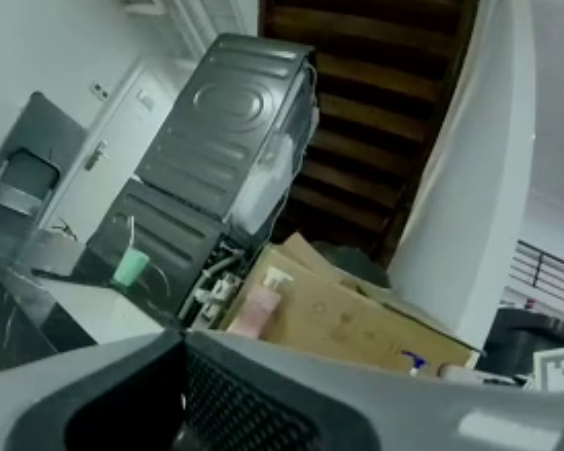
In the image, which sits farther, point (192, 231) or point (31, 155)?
point (31, 155)

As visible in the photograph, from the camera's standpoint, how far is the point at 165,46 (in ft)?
9.250

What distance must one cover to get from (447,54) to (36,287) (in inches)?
83.94

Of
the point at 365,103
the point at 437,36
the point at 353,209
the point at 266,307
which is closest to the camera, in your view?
the point at 266,307

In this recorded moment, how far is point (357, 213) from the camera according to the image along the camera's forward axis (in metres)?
2.816

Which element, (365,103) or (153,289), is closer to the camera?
(153,289)

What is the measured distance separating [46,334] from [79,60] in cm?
258.9

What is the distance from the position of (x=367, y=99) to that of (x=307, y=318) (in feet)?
6.154

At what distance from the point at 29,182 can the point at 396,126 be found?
2704 millimetres

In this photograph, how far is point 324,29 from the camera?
1800mm

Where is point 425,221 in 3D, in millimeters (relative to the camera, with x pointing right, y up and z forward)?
(932, 13, 2075)

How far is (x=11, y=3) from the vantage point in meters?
1.209

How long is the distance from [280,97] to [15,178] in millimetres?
1980

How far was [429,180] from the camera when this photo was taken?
2.416 metres

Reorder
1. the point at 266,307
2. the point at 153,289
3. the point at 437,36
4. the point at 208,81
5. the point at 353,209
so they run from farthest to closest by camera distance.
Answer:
1. the point at 353,209
2. the point at 437,36
3. the point at 208,81
4. the point at 153,289
5. the point at 266,307

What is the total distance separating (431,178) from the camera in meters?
2.374

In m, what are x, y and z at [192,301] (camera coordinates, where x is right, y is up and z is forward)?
(-0.299, -0.272, 1.050)

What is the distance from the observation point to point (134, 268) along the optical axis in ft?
2.443

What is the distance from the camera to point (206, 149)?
3.896ft

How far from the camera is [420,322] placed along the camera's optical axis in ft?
2.230

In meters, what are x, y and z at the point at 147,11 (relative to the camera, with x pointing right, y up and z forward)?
(-1.042, 1.823, 2.072)

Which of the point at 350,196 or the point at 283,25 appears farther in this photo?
the point at 350,196

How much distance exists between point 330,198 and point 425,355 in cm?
226.2
